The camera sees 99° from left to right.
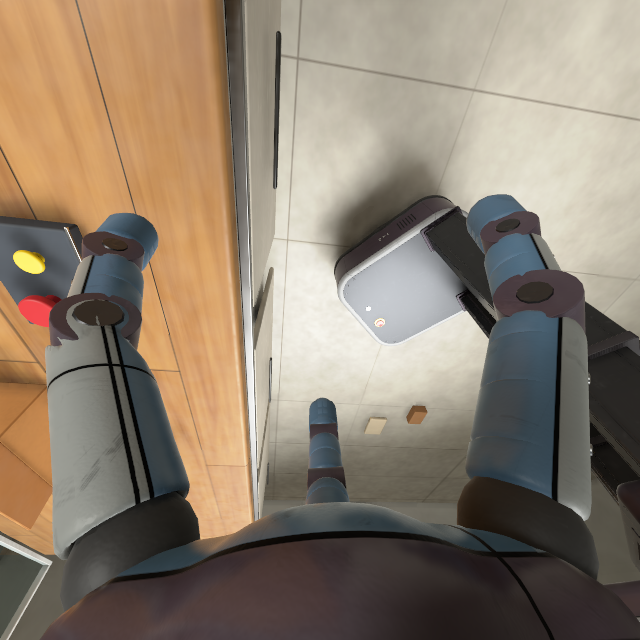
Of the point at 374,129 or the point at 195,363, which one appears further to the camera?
the point at 374,129

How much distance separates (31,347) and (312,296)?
1.044 m

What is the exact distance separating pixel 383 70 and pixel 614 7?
69.0 centimetres

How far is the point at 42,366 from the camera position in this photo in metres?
0.567

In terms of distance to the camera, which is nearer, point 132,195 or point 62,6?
point 62,6

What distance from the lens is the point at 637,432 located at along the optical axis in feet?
1.168

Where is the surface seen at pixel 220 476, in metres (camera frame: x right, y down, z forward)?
(-0.334, 0.526, 0.911)

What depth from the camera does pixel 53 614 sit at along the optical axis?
89.01 inches

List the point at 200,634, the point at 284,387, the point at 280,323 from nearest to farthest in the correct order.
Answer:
the point at 200,634
the point at 280,323
the point at 284,387

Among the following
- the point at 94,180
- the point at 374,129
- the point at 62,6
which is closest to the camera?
the point at 62,6

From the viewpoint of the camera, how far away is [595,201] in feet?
3.800

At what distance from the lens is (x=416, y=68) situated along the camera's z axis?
88.3cm

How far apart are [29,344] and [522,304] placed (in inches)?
30.39

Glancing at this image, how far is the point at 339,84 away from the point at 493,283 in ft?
3.704

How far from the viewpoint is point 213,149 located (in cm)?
33.9

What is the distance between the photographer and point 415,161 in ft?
3.437

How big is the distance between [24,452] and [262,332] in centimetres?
59.2

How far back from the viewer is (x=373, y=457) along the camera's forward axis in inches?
99.98

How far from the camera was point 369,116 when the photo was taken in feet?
3.142

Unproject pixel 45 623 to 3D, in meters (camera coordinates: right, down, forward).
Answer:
(-2.247, 2.485, 2.219)

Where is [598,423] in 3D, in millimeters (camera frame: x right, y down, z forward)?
(409, 152, 398)

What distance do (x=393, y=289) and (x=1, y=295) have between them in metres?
1.065

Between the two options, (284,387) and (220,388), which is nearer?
(220,388)
